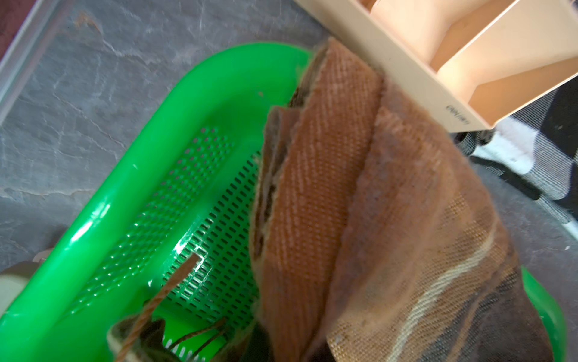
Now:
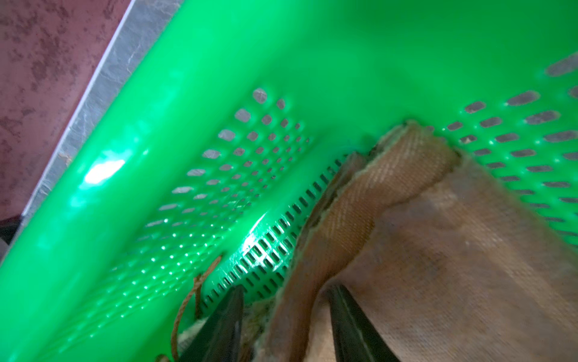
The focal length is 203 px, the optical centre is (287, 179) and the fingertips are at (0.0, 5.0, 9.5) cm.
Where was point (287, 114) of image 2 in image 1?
[216, 134]
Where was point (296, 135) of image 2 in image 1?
[222, 144]
